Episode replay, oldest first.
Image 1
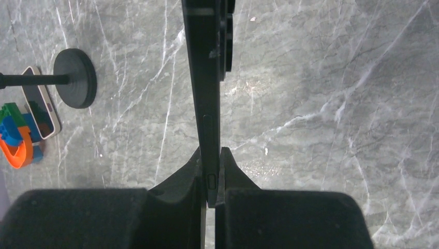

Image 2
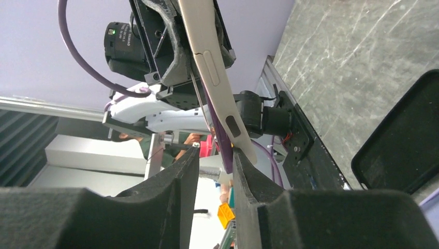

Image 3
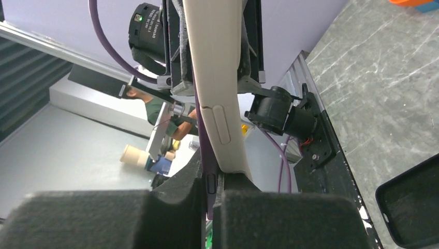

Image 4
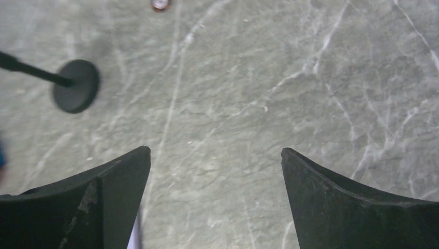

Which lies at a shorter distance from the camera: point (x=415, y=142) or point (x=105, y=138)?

point (x=415, y=142)

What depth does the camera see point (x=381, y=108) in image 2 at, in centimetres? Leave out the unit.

28.2

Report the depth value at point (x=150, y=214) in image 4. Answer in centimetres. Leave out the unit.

35.6

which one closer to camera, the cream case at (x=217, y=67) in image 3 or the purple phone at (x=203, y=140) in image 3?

cream case

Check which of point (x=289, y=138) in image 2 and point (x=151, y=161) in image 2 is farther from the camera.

point (x=151, y=161) in image 2

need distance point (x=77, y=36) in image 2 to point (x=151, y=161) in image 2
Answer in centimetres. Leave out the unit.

49.7

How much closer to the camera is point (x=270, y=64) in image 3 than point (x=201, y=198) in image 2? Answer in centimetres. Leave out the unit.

212.9

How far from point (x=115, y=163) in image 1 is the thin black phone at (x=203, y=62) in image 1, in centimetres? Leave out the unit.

40.8

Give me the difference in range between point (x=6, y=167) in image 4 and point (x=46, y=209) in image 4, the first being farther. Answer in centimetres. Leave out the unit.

40.2

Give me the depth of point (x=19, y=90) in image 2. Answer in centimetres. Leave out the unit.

72.7

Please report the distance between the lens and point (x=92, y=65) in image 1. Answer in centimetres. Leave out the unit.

39.3

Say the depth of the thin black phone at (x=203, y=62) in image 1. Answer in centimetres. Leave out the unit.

6.7

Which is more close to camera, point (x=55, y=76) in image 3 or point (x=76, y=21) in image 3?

point (x=76, y=21) in image 3

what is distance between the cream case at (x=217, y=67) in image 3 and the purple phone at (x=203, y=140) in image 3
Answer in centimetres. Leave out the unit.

3.3

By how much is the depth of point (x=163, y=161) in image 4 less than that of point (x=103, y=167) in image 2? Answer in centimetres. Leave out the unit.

284.0

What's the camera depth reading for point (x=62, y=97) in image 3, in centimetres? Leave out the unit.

306.6

